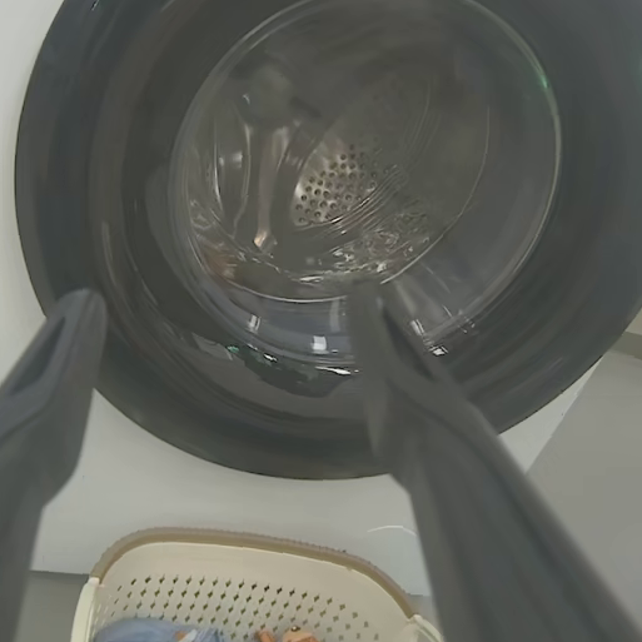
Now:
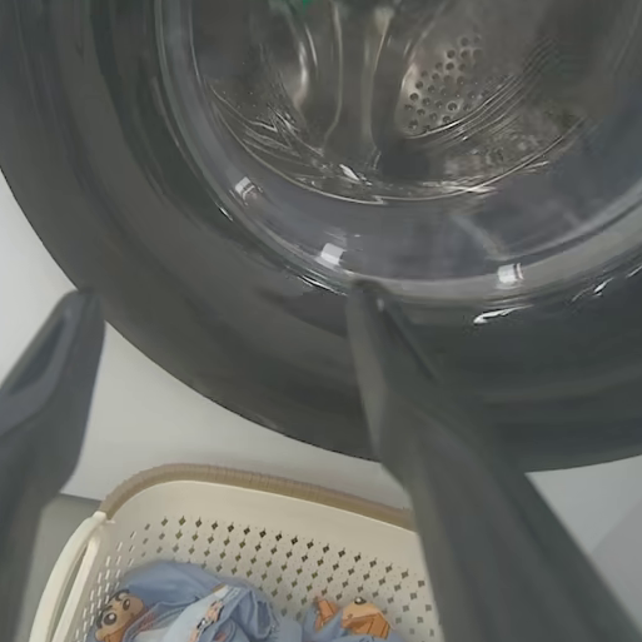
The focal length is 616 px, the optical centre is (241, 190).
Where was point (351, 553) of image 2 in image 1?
[286, 590]
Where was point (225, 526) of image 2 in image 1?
[184, 579]
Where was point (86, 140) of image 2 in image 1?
[112, 264]
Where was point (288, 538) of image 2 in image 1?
[236, 584]
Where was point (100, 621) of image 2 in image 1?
out of view
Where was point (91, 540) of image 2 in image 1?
[89, 602]
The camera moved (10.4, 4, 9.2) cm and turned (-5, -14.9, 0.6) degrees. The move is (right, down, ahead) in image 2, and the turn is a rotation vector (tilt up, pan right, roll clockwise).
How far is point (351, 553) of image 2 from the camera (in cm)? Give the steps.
In image 1: (286, 590)
Lens distortion: small
With the camera's turn undone = (286, 590) rotated by (5, 14.9, -0.6) degrees = (451, 535)
Shift in x = 451 - 351 = 100 px
Pixels from centre = 451 - 241 = 210 px
Depth = (focal length × move right - pixels from centre × move ahead) / shift = (616 × 10.4 - 210 × 9.2) / 100 = (6406.4 - 1932) / 100 = 4474.4 / 100 = 44.7 cm
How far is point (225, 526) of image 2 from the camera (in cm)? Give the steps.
In image 1: (184, 579)
Lens distortion: small
With the camera's turn undone = (184, 579) rotated by (5, 14.9, -0.6) degrees = (348, 511)
Shift in x = 348 - 225 = 123 px
Pixels from centre = 348 - 241 = 107 px
Depth = (focal length × move right - pixels from centre × move ahead) / shift = (616 × 10.4 - 107 × 9.2) / 123 = (6406.4 - 984.4) / 123 = 5422 / 123 = 44.1 cm
